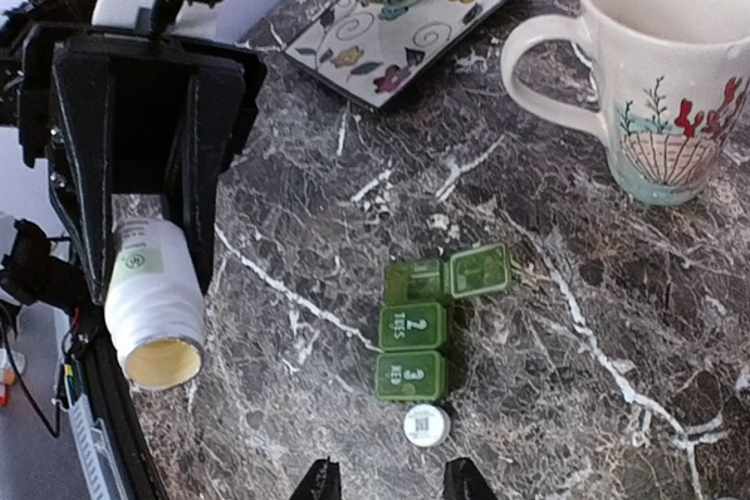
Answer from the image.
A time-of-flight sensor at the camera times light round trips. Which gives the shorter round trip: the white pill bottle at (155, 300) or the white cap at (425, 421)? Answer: the white pill bottle
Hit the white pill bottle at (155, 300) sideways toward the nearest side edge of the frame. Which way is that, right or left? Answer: left
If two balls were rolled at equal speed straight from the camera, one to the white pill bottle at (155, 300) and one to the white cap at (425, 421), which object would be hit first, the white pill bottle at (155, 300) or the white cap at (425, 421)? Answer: the white pill bottle
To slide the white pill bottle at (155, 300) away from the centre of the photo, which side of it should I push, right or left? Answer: right
